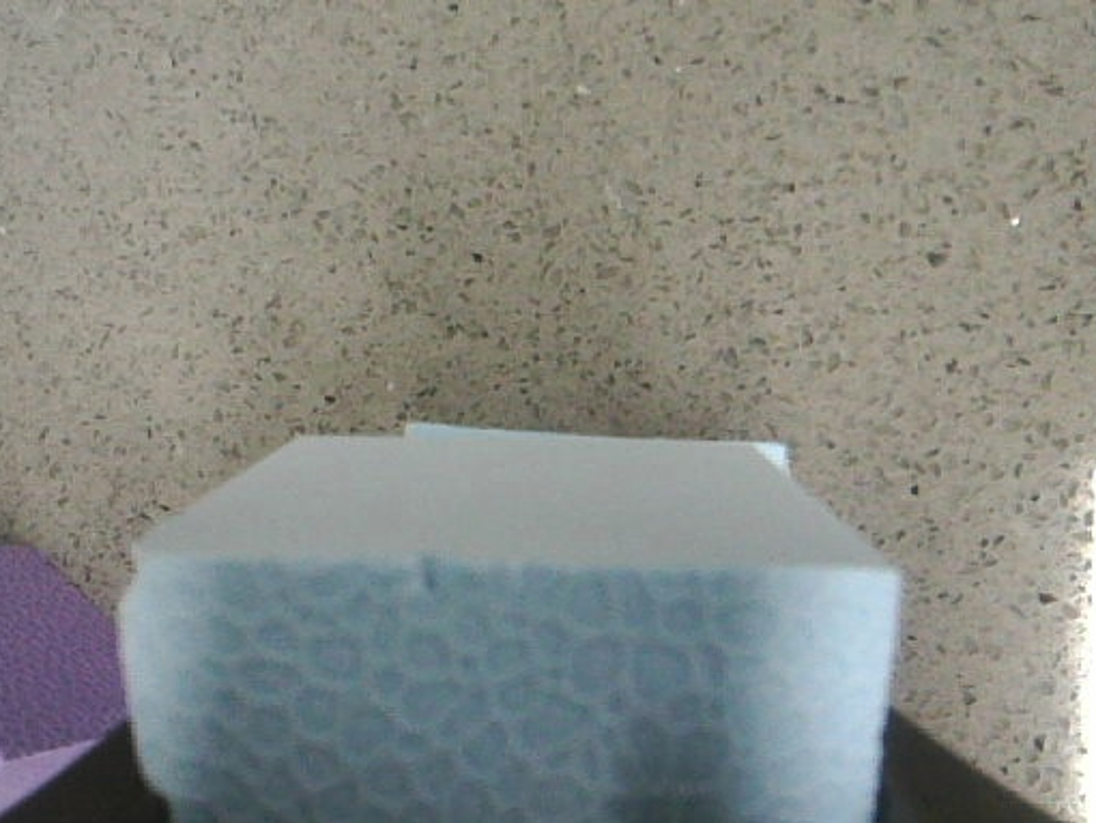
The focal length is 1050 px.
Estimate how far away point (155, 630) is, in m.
0.079
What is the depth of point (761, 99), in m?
0.219
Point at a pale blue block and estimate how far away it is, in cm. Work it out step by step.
Position in the image: (508, 720)
Opposite edges: (138, 734), (880, 734)
Apparent span = 880 - 138 = 742 px
Real span ≈ 5.7 cm
Depth = focal length · real span / apparent span = 1050 · 5.7 / 742 = 8.1 cm
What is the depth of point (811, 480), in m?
0.208
